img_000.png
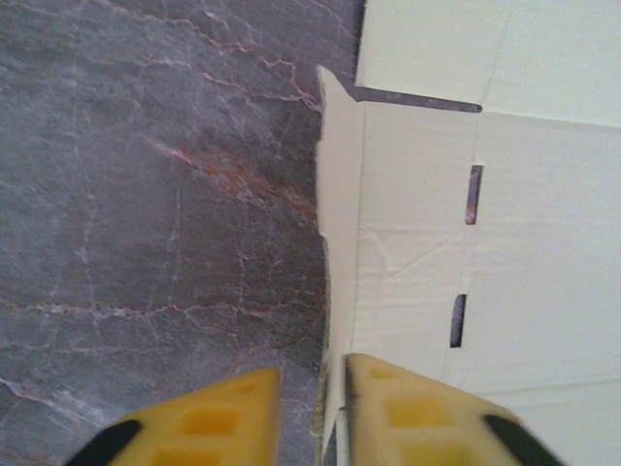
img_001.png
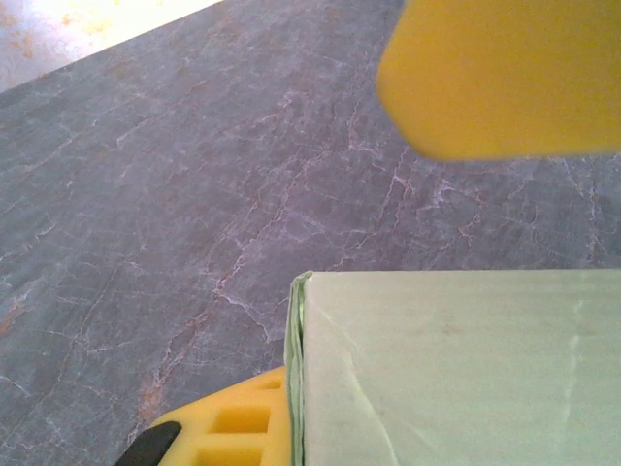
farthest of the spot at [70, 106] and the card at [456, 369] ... the spot at [70, 106]
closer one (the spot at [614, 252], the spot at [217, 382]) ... the spot at [217, 382]
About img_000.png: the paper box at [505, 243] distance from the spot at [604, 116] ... 5.9 centimetres
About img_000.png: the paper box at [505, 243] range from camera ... 13.7 centimetres
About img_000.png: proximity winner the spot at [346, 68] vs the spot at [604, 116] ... the spot at [346, 68]
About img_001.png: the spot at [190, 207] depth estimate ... 25.3 centimetres
